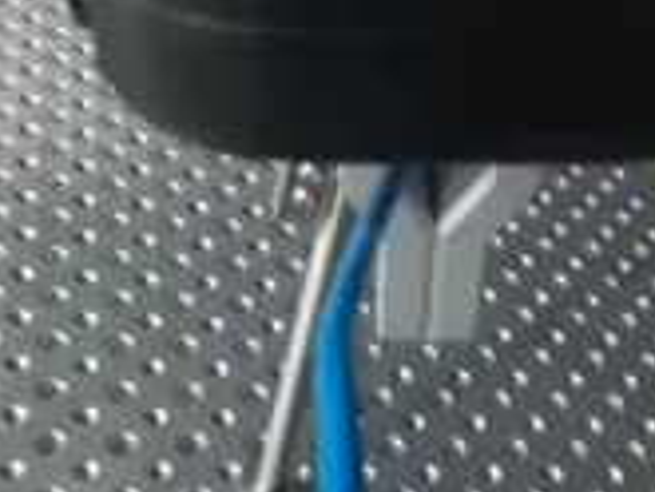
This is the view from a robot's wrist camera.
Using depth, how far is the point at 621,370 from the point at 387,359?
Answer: Roughly 8.3 cm.
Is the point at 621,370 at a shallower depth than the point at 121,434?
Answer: no
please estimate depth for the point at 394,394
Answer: Looks like 38.0 cm.
